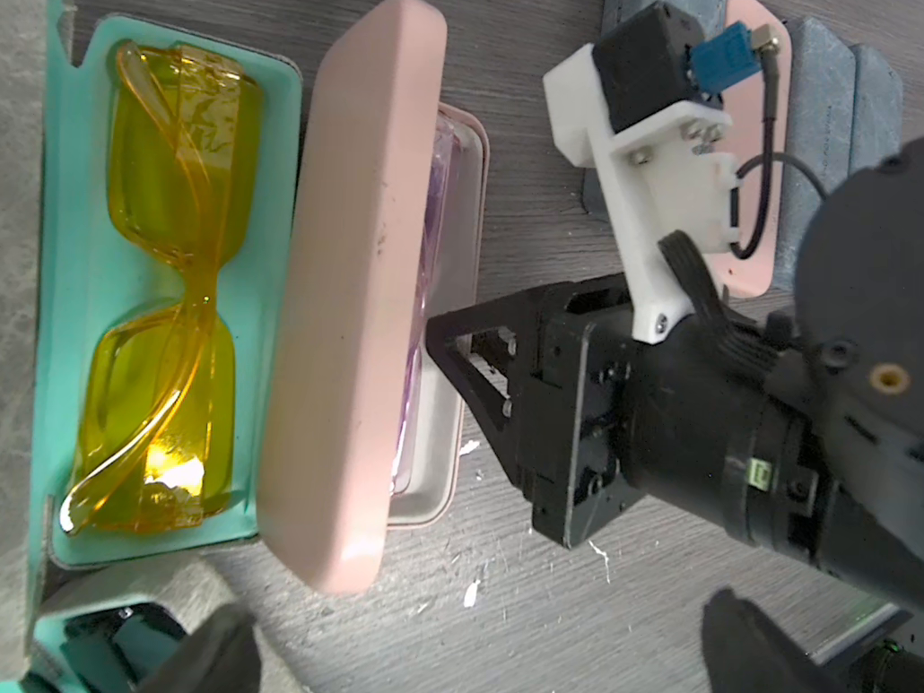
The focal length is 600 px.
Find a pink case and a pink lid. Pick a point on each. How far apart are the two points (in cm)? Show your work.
Pink case: pixel (754, 282), depth ≈ 34.9 cm
Pink lid: pixel (328, 443), depth ≈ 16.3 cm
Difference in the image plane ≈ 20.6 cm
Depth difference = 34.9 - 16.3 = 18.6 cm
Straight-line distance = √(difference in the image plane² + depth difference²) = √(20.6² + 18.6²) = 27.8 cm
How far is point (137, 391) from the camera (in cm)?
18.8
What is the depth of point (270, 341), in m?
0.221
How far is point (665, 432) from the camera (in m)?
0.166
